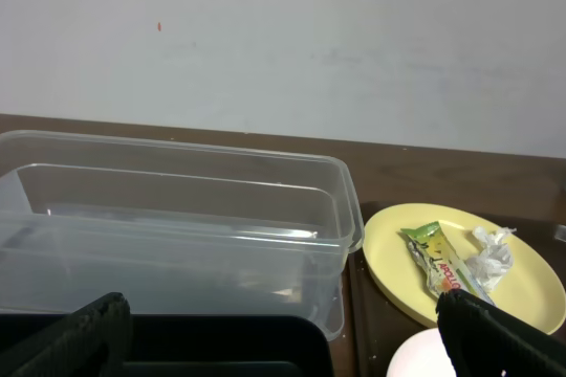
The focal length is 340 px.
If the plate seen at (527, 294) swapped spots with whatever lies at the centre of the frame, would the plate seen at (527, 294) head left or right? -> Left
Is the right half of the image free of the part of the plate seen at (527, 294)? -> No
